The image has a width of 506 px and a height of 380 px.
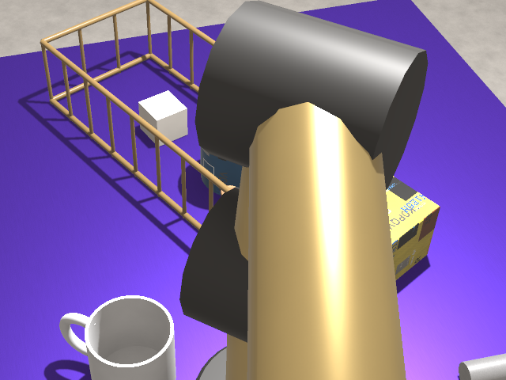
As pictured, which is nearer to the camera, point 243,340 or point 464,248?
point 243,340

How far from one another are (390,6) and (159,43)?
1.220 feet

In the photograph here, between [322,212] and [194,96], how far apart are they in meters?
0.694

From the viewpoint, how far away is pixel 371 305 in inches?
16.68

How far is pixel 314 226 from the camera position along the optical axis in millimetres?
444

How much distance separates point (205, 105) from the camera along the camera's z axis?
521 mm

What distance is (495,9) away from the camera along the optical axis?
2.776 m

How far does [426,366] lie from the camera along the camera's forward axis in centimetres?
82.0

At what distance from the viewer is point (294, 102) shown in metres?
0.498

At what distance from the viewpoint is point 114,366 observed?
2.345ft

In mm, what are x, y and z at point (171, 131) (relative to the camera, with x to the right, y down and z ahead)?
(-102, -73, 1037)

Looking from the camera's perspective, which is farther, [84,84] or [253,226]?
[84,84]

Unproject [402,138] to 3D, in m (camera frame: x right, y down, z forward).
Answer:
(0.100, -0.034, 0.559)

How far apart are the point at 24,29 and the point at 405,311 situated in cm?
201.6

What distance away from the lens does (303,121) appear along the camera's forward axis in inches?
19.21

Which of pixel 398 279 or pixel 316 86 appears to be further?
pixel 398 279

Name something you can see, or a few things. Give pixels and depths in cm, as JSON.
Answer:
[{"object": "cube", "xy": [164, 115], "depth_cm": 101.7}]

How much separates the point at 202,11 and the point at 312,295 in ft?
7.769
